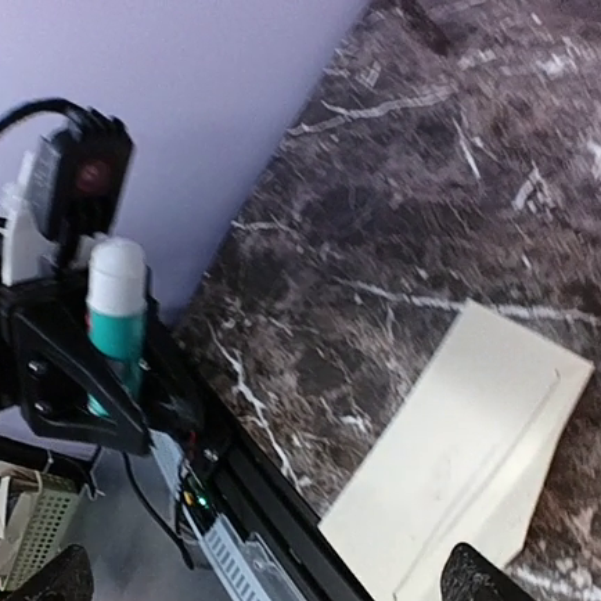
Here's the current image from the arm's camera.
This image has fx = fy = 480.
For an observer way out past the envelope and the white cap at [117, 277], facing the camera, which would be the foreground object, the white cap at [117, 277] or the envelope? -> The envelope.
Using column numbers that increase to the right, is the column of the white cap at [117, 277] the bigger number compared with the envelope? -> No.
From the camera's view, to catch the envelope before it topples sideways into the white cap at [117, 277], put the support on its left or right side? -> Left.
